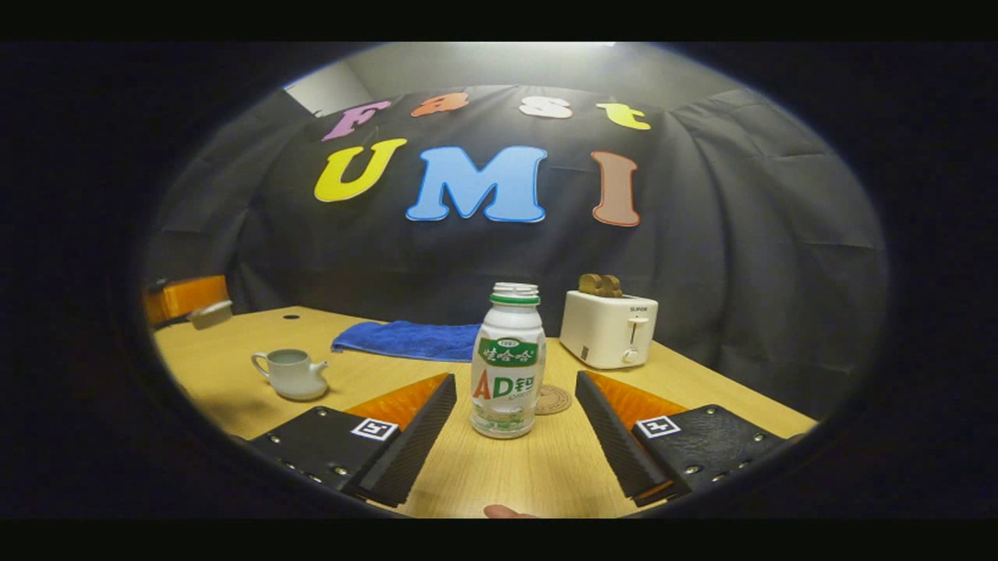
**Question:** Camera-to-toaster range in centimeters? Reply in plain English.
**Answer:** That's 36cm.

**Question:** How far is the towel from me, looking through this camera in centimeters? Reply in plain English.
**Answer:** The depth is 41cm.

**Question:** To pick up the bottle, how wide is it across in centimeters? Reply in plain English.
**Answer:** Maybe 6cm.

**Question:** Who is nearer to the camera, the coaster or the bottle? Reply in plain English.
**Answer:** Looks like the bottle.

